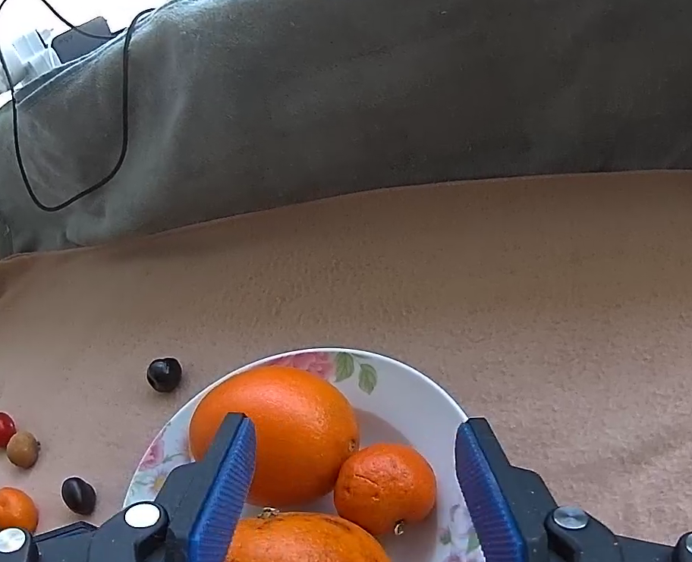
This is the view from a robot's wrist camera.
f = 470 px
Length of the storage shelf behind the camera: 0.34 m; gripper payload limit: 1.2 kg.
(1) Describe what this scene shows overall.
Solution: A gripper with two blue-padded fingers is positioned over a white floral plate holding orange citrus fruits, set on a tan cloth. A few small round items and part of another orange fruit lie to the left of the plate. Behind them is a grey cloth-covered shape with a black cable hanging over it.
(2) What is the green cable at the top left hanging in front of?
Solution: The cable is black; it hangs over grey cloth.
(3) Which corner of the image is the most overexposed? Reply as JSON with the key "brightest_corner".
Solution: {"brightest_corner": "top left"}
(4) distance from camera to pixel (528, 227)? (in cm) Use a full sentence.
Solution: Measured from the camera, pixel (528, 227) is 28.7 cm away.
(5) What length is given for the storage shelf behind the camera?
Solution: The storage shelf's length is given as 0.34 m.
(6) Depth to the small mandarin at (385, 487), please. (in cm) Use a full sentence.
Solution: From the viewpoint of this photo, the small mandarin at (385, 487) is 16.4 cm away.
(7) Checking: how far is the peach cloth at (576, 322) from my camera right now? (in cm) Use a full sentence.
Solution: The peach cloth at (576, 322) is at a depth of 23.2 cm.
